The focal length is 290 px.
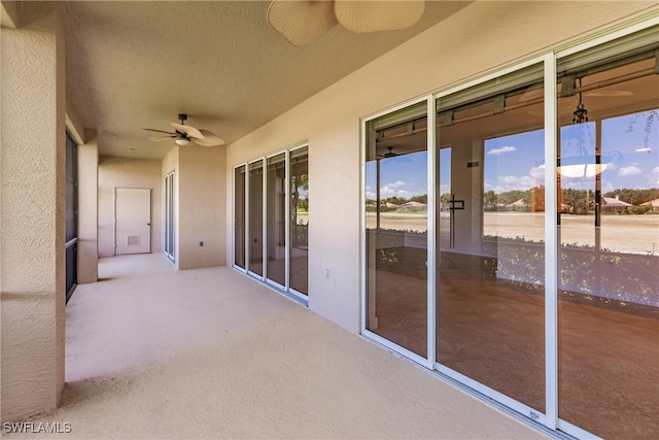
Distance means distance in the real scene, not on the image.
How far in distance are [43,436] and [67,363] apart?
97 centimetres

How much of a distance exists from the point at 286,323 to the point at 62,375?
6.46 feet

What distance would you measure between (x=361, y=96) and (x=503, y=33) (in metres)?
1.39

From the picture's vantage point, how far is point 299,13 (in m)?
1.50

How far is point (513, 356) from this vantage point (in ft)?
8.59

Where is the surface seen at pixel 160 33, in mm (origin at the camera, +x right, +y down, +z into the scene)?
(-1451, -1597, 2488)

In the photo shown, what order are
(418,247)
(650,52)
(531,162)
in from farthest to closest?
1. (531,162)
2. (418,247)
3. (650,52)

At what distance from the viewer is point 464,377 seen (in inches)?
87.3

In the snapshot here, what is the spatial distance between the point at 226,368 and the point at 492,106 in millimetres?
3010

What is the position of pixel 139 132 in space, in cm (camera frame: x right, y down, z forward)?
(-375, -173, 573)

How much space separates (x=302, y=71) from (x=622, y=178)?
4983 mm

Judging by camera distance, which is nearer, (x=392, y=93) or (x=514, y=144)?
(x=392, y=93)

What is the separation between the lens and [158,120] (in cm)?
489

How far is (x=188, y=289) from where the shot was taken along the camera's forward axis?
4.89 metres

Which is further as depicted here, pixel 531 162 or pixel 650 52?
pixel 531 162

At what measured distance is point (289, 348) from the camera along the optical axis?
278 cm

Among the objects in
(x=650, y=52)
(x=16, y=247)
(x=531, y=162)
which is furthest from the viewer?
(x=531, y=162)

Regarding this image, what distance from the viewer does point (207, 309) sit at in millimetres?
3887

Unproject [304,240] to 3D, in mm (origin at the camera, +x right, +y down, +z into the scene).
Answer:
(-374, 305, 4305)

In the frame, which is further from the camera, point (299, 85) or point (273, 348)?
point (299, 85)

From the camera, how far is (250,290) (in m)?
4.85

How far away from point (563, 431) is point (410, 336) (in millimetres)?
1394

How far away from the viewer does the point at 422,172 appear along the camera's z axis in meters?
3.28
